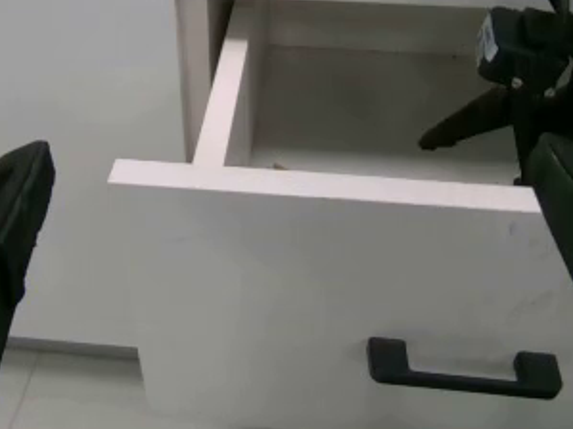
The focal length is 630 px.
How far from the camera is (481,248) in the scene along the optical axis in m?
0.30

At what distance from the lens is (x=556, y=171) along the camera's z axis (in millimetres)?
125

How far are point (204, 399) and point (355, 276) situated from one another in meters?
0.14

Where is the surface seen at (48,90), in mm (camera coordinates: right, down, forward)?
(-176, -92, 464)

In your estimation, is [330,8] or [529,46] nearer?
[529,46]

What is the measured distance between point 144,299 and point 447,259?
155mm

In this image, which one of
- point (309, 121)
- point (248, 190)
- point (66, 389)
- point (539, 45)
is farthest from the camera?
point (66, 389)

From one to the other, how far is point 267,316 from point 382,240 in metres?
0.08

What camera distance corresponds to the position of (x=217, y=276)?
31.9cm

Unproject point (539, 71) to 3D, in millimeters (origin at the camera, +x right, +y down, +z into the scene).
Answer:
(133, -75, 337)

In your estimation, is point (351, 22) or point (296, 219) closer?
point (296, 219)

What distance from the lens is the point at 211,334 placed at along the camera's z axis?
351mm

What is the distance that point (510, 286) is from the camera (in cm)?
31.5

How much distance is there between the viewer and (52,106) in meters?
0.47

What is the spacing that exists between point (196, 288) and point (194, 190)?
0.220 ft

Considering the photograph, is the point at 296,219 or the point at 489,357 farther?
the point at 489,357

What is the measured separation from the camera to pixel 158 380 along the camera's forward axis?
0.38 meters

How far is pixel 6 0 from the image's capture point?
16.51 inches

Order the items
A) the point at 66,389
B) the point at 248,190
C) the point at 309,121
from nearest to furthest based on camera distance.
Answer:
the point at 248,190
the point at 309,121
the point at 66,389

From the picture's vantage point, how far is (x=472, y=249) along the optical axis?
29.9 cm

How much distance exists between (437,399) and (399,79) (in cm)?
35.3

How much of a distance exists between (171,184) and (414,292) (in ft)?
0.43

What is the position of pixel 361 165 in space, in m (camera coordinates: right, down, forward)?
(0.065, -0.042, 0.550)
